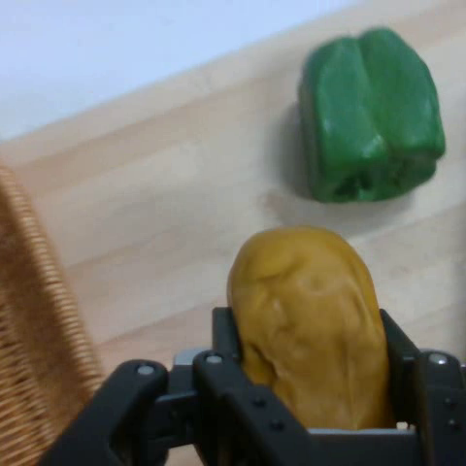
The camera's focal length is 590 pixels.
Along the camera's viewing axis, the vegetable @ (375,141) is 28.2 cm out.
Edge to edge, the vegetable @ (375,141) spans 6.7 cm.
